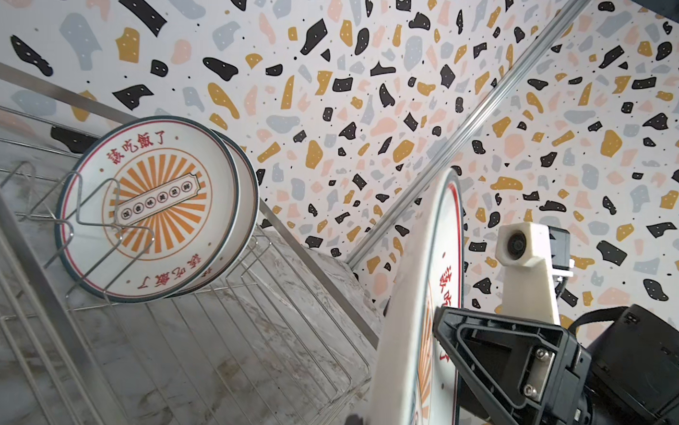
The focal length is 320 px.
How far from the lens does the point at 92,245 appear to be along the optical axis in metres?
0.33

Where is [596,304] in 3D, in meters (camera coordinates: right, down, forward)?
(0.559, 0.187, 0.629)

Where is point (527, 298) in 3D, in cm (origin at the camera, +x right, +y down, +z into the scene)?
(14.0, 6.0, 22.1)

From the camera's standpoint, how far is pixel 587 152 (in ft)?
2.41

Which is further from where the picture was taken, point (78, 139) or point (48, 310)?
point (78, 139)

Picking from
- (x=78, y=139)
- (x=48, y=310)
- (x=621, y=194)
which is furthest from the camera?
(x=621, y=194)

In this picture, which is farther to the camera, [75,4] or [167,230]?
[75,4]

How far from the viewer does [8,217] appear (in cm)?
20.9

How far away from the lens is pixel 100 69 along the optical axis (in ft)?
1.60

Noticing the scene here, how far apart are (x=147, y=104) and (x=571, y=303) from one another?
2.887 feet

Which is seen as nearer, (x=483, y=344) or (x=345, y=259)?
(x=483, y=344)

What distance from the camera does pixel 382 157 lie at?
2.713ft

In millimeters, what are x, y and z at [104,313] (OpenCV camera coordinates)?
(-223, 92, 325)

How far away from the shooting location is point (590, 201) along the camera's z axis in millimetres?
700

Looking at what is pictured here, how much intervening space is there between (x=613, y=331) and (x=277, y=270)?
52.2cm

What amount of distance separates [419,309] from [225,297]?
1.413ft

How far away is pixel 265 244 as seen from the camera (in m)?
0.67

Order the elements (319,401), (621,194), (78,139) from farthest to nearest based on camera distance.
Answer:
(621,194) > (78,139) > (319,401)

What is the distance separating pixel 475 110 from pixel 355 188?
1.291 feet

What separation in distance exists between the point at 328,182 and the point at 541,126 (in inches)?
22.15

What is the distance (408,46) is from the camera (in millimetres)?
686

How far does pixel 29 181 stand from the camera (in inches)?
15.63

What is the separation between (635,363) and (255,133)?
0.62 meters
